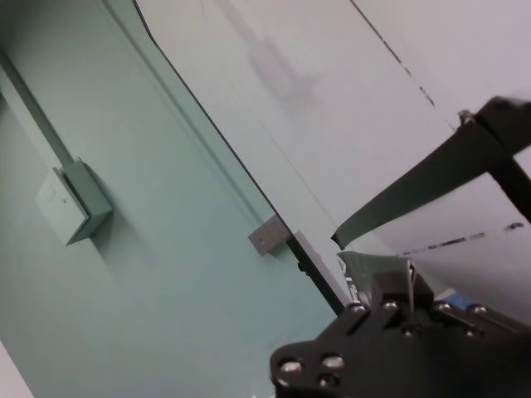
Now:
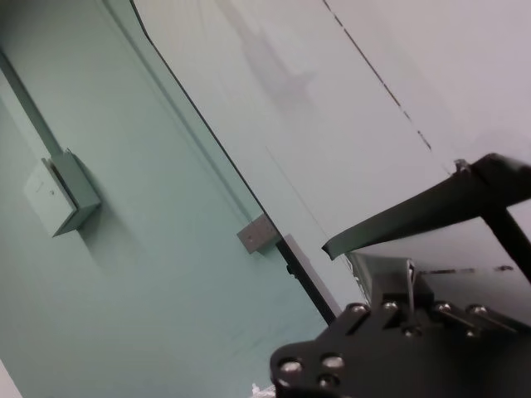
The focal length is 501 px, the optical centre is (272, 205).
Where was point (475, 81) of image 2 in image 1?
[475, 18]
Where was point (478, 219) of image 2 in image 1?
[485, 175]
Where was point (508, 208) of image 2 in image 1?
[514, 156]
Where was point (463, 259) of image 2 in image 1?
[472, 225]
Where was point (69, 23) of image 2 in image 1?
[76, 33]
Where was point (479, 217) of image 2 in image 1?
[486, 173]
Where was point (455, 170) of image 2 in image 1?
[459, 124]
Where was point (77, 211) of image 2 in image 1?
[89, 219]
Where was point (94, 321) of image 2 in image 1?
[109, 328]
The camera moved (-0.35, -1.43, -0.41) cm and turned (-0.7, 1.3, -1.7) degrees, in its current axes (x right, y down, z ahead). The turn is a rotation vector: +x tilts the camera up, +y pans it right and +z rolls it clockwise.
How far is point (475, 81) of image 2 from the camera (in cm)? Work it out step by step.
Match in image 1: (475, 18)
Lens distortion: small
Without the rotation = (475, 18) rotated by (0.7, -1.3, 1.7) degrees = (468, 19)
Disparity in y = 19 - 81 = -62 px
Pixels from centre = 19 - 205 = -186 px
Depth = (focal length * move down - pixels from centre * move ahead) / disparity = (501 * (-1.43) - (-186) * (-0.41)) / (-62) = (-716.43 - 76.26) / (-62) = -792.69 / (-62) = 12.8 cm
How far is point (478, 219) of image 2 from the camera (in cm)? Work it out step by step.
Match in image 1: (485, 175)
Lens distortion: small
Without the rotation = (485, 175) rotated by (0.7, -1.3, 1.7) degrees = (473, 175)
Disparity in y = 175 - 219 = -44 px
Pixels from centre = 175 - 205 = -30 px
Depth = (focal length * move down - pixels from centre * move ahead) / disparity = (501 * (-1.43) - (-30) * (-0.41)) / (-44) = (-716.43 - 12.3) / (-44) = -728.73 / (-44) = 16.6 cm
